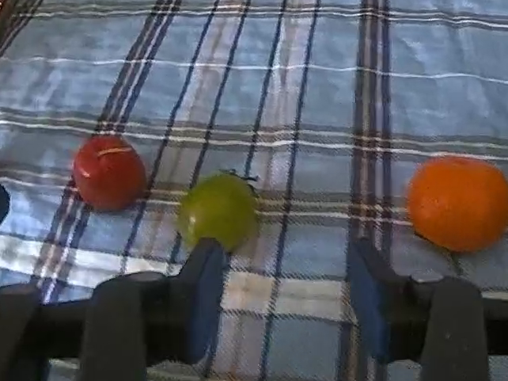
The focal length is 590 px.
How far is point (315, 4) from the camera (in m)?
0.34
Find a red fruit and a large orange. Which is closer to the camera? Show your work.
Red fruit: pixel (108, 173), depth ≈ 23.0 cm
Large orange: pixel (456, 198), depth ≈ 19.6 cm
Depths: 19.6 < 23.0
Answer: large orange
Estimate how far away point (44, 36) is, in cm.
34.6
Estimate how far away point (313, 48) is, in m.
0.31
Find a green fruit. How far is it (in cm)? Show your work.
Location: (218, 209)
Endpoints: (178, 212), (255, 212)
Span in pixels = 255 - 178 = 77 px
Physical span ≈ 2.9 cm
Distance from the camera = focal length · physical span / span in pixels = 590 · 2.9 / 77 = 22.2 cm
